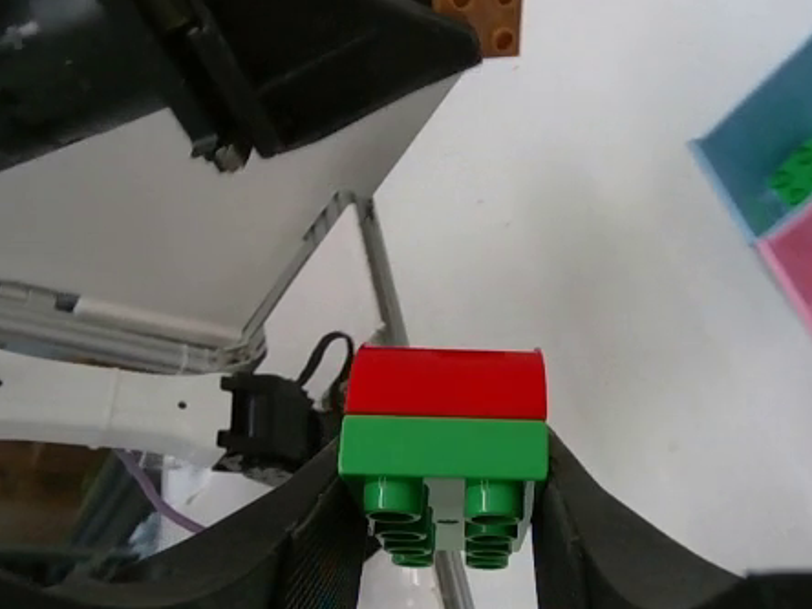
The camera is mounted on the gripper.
**Figure out the length of the green brick located at (x=379, y=445).
A: 0.4 inches
B: 1.3 inches
C: 0.2 inches
D: 0.7 inches**
B

**distance from camera to the green brick located at (x=379, y=445)?
A: 2.2 inches
B: 4.3 inches**
B

